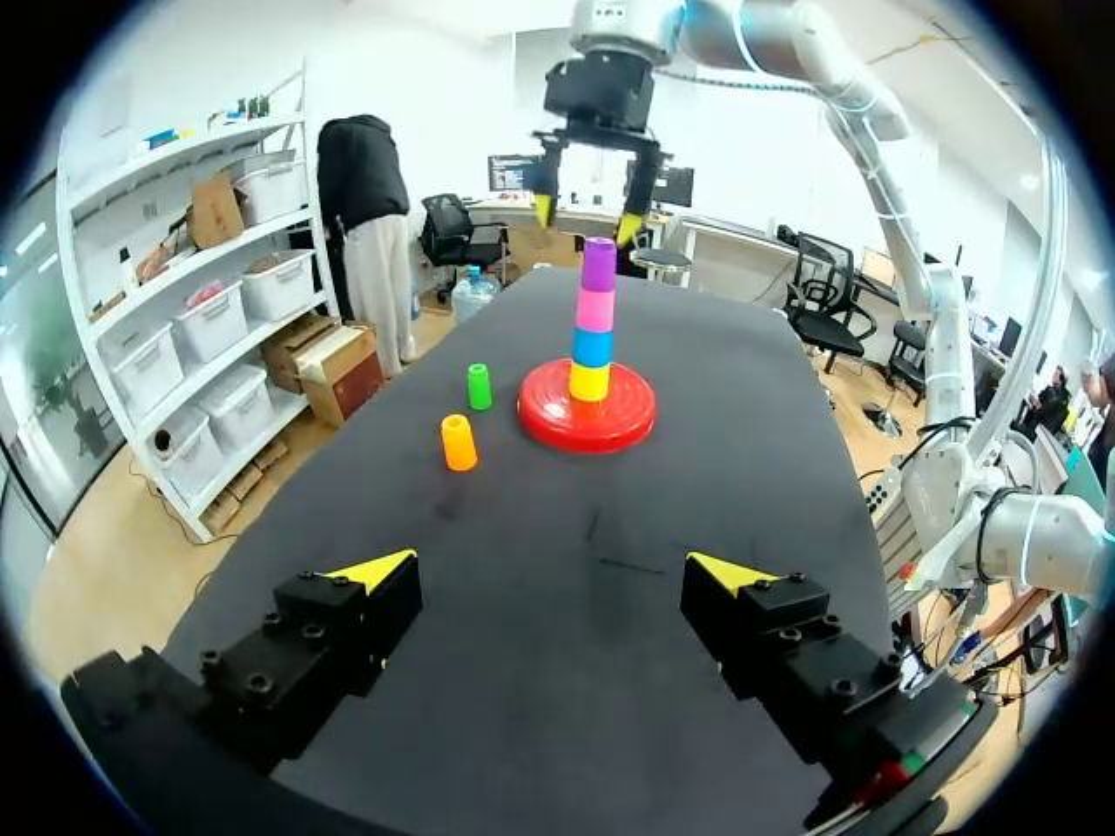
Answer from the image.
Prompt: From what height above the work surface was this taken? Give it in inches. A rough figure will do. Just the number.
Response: 11

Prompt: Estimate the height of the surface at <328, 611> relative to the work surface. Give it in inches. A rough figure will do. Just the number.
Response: 8

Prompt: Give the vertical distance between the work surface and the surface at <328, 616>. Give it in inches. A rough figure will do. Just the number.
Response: 8

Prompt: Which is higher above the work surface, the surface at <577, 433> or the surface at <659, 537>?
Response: surface at <577, 433>

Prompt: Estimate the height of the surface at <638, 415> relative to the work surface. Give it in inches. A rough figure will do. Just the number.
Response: 1

